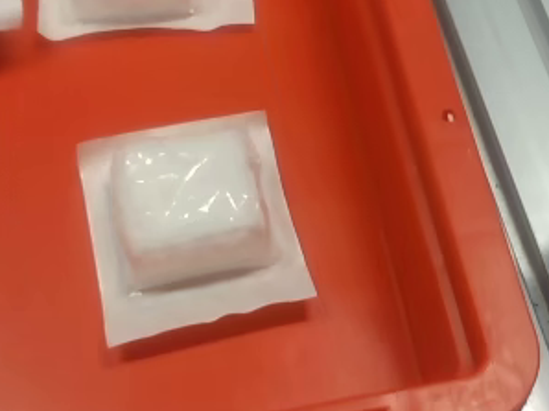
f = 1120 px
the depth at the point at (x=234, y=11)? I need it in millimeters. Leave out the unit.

463

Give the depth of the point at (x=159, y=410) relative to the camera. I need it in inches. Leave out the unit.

15.0

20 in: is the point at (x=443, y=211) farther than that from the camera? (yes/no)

No

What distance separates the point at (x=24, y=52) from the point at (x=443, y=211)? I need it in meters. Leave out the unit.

0.202

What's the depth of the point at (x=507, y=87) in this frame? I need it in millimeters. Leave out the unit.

447

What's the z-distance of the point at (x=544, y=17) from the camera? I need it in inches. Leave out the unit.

18.3

